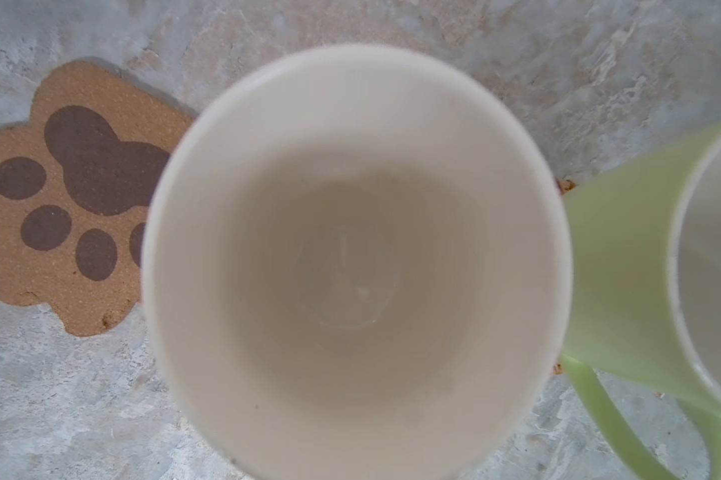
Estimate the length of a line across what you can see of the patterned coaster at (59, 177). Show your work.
Real size ≈ 12.5 cm
Edges: (30, 304), (100, 68)
Size in the image = √((100 - 30)² + (304 - 68)²) = 246 px
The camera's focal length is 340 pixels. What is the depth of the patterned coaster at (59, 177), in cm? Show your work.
Depth = focal length · real size / size in the image = 340 · 12.5 / 246 = 17.3 cm
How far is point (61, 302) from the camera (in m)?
0.182
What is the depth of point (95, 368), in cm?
18.8
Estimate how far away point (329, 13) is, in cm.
19.6
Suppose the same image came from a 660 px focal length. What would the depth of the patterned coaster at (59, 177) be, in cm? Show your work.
Depth = focal length · real size / size in the image = 660 · 12.5 / 246 = 33.5 cm
